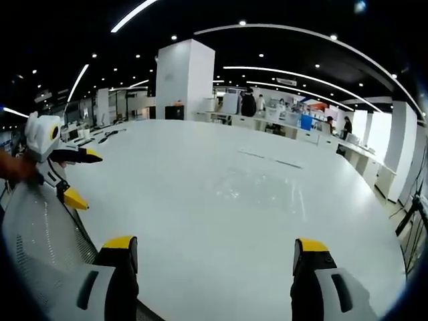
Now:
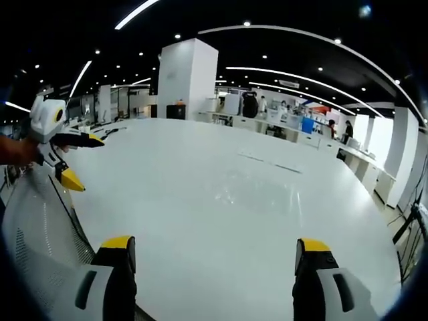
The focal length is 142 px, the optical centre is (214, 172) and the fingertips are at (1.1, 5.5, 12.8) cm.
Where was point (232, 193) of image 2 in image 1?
[233, 190]
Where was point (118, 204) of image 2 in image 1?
[120, 205]
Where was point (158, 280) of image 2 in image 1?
[161, 279]
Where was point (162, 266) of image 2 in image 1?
[165, 265]
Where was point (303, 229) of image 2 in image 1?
[305, 224]
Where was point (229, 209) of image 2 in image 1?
[229, 207]
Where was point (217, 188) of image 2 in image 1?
[217, 187]
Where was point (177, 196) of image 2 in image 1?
[178, 195]
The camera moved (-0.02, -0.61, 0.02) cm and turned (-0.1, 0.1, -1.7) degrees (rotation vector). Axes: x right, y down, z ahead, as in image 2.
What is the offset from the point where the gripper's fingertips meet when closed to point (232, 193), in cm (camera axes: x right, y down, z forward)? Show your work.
Match in image 1: (233, 190)
Lens distortion: small
Corrected for the turn = (233, 190) rotated by (0.1, -0.1, 1.7) degrees = (232, 190)
Disparity in y = 190 − 193 = -3 px, too small to triangulate
Estimated depth ≈ 34.3 cm
Right of the camera ≈ 4.5 cm
Down from the camera ≈ 5.3 cm
Offset = (right, down, depth) − fingertips = (4.5, 5.3, 34.3) − (1.1, 5.5, 12.8) = (3.4, -0.2, 21.5) cm
If I closed now, would that point be between the fingertips? no
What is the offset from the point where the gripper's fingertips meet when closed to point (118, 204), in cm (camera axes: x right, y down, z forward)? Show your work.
Match in image 1: (120, 205)
Lens distortion: too large to triangulate
Estimated depth ≈ 25.7 cm
Right of the camera ≈ -21.3 cm
Down from the camera ≈ 7.3 cm
Offset = (right, down, depth) − fingertips = (-21.3, 7.3, 25.7) − (1.1, 5.5, 12.8) = (-22.4, 1.8, 12.9) cm
If I closed now, would that point be between the fingertips? no
